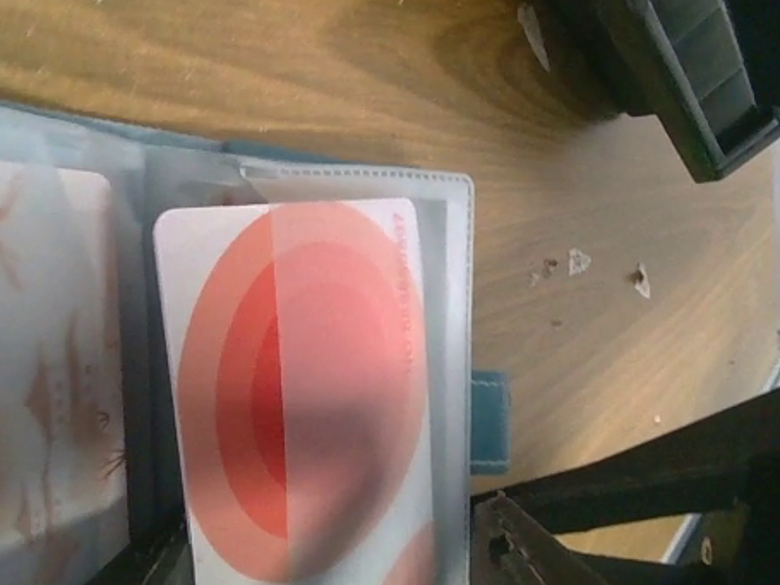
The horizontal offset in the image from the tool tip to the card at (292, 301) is 7 millimetres left.
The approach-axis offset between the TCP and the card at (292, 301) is 11 millimetres.
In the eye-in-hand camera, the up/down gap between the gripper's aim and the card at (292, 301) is 33 millimetres up.
